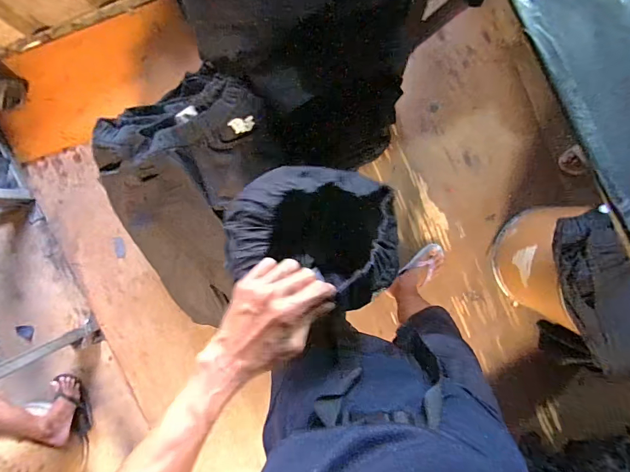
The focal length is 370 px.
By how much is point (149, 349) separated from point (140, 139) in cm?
102.1

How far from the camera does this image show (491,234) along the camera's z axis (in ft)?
4.408

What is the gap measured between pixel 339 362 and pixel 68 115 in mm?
1397

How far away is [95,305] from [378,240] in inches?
55.90

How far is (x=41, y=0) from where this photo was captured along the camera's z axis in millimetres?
1159

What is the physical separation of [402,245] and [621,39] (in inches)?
36.28

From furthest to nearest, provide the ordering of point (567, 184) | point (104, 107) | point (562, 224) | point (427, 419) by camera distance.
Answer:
1. point (104, 107)
2. point (567, 184)
3. point (562, 224)
4. point (427, 419)

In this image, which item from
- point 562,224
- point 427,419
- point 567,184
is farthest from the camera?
point 567,184

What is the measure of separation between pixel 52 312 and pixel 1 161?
1.970ft

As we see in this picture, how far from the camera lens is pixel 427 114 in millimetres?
1291

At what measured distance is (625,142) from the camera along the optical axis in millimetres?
483

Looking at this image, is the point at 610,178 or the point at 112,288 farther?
the point at 112,288

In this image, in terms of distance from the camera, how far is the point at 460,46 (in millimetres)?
1341

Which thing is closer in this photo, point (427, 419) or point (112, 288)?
point (427, 419)

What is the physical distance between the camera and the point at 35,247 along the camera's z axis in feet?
4.665

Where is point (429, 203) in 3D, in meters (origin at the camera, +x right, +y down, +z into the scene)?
(0.419, -0.117, 1.337)

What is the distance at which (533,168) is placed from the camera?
1302 mm

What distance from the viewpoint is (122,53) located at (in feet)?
4.318

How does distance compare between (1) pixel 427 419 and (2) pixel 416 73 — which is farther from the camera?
(2) pixel 416 73

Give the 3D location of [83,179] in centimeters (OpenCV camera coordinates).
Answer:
(-86.4, -21.2, 136.8)

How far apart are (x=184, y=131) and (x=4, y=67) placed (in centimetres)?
104.1

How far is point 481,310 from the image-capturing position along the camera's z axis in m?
1.366

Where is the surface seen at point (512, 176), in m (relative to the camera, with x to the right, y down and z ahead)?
(0.712, -0.216, 1.321)
